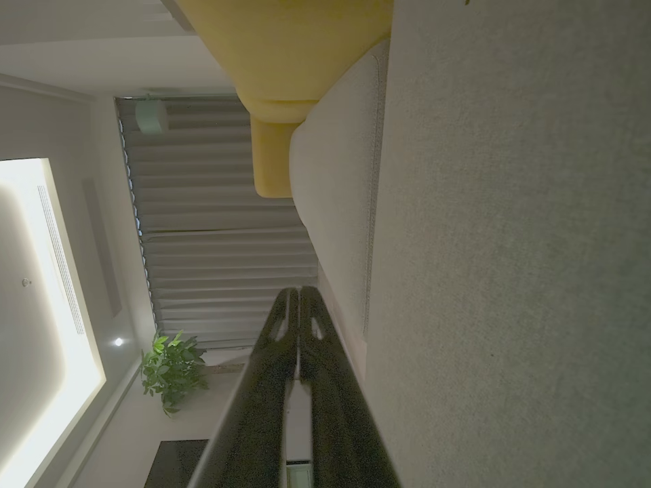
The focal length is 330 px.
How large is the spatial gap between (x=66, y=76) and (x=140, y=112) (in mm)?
860

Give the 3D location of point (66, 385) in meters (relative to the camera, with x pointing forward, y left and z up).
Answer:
(2.456, 2.130, -1.166)

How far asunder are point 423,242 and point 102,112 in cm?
379.6

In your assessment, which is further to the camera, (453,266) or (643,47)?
(453,266)

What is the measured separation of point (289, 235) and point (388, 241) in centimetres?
346.2

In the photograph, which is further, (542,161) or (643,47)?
(542,161)

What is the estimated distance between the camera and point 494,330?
0.18 m

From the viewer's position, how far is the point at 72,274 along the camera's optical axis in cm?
256.9

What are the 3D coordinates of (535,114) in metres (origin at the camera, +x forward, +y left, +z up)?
(0.158, -0.092, 0.057)

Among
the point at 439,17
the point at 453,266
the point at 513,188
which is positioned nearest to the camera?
the point at 513,188

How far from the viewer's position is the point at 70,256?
2584 millimetres

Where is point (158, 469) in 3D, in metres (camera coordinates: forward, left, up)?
(2.396, 1.328, -1.799)

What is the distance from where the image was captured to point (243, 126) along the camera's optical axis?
3449 mm

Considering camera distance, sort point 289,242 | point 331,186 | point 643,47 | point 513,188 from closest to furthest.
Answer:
point 643,47, point 513,188, point 331,186, point 289,242

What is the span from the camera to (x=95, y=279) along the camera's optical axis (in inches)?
118.49

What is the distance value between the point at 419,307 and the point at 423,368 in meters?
0.05

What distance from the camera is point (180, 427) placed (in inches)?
109.40

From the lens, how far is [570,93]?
0.14 meters

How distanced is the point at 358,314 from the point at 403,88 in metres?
0.45

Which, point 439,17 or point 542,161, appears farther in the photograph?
point 439,17

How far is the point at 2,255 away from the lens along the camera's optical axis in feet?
6.51

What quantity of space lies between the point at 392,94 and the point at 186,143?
138.40 inches

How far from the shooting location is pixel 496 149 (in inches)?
7.21
